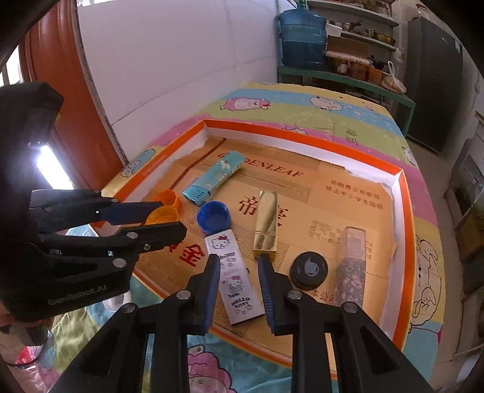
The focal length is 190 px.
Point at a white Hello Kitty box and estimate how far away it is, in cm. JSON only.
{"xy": [242, 304], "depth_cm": 11.8}
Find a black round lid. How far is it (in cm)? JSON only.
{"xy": [308, 272], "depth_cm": 12.5}
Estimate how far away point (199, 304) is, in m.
0.075
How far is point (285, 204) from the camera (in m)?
0.178
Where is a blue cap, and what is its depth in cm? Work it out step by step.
Position in the image: (212, 216)
Endpoints: (197, 222), (229, 212)
Size in pixels = √((229 − 197)² + (222 − 212)²) = 34 px
True size ≈ 3.0 cm
Distance = focal length × true size ÷ size in pixels = 190 × 3.0 ÷ 34 = 16.8 cm
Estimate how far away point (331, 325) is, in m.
0.064
